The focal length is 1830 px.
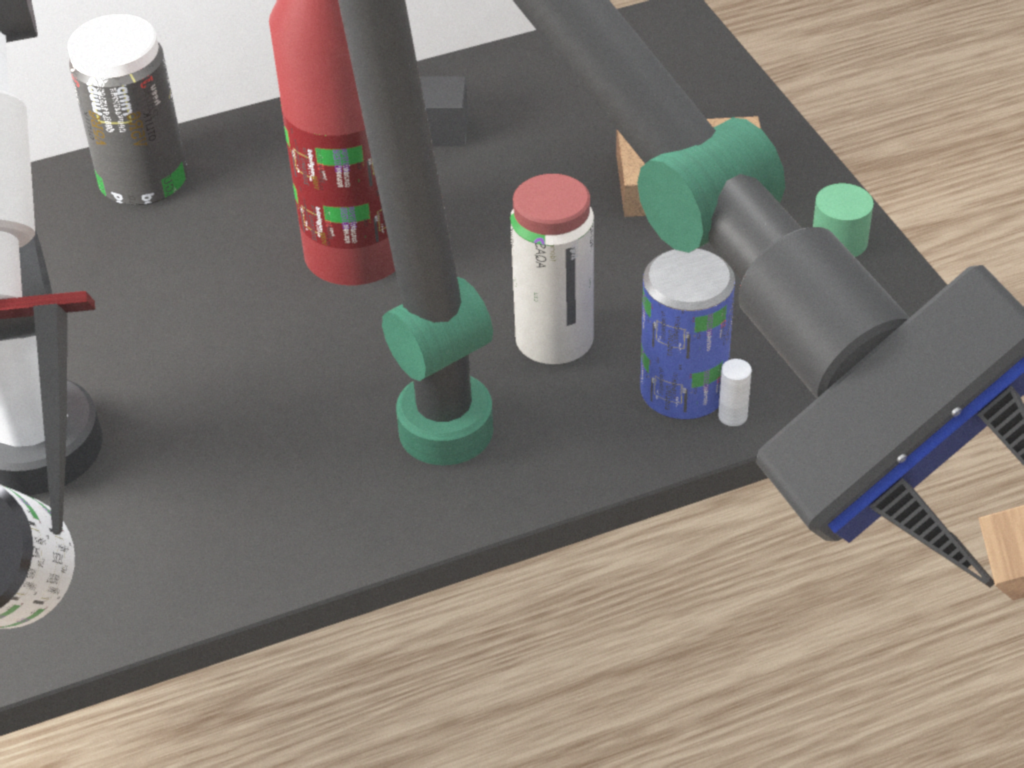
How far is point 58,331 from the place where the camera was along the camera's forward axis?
971 mm

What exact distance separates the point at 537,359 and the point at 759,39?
1.645 meters

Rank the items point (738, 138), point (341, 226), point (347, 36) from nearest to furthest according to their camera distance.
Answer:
point (738, 138)
point (347, 36)
point (341, 226)

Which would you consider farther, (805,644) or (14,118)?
(805,644)

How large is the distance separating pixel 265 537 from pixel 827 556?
1.040 metres

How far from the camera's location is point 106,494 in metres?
1.352

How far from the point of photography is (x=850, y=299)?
903 millimetres

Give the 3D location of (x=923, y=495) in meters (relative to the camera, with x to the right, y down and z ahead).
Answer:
(0.507, 0.137, 2.253)

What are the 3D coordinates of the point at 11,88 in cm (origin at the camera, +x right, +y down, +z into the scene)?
(-51.0, -30.1, 186.3)

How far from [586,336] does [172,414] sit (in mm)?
325

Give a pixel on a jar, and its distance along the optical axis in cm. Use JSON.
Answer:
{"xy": [553, 268], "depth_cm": 135.2}

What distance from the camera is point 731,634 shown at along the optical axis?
2.115 meters

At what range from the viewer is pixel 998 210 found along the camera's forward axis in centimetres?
262.3

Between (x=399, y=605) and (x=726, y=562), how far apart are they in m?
0.394

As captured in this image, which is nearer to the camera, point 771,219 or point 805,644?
point 771,219

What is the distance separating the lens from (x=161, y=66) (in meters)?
1.510

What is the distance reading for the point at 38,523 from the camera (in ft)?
3.072

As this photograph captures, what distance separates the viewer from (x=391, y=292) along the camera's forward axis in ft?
4.908
